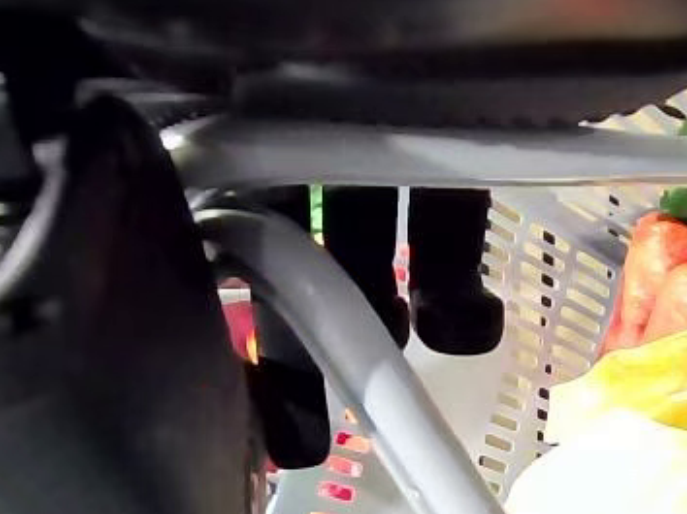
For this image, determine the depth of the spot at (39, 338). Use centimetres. 4.6 cm.
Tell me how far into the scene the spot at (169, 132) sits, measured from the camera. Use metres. 0.064 m.
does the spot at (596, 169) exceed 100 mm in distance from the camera No.
